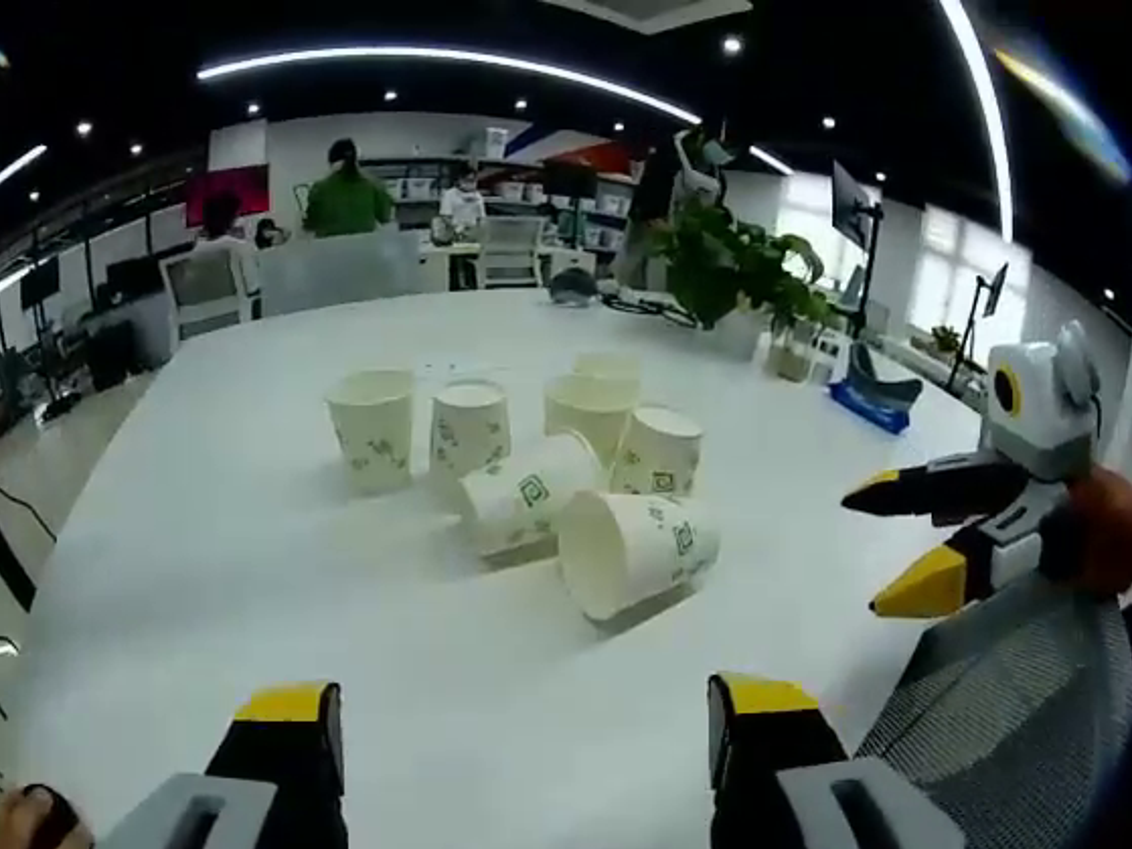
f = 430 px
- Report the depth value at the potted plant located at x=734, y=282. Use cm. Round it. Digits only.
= 67
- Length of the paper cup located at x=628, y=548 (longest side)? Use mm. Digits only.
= 95
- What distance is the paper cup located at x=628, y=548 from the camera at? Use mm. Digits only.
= 215
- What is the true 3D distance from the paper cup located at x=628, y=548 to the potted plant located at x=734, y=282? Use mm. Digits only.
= 706
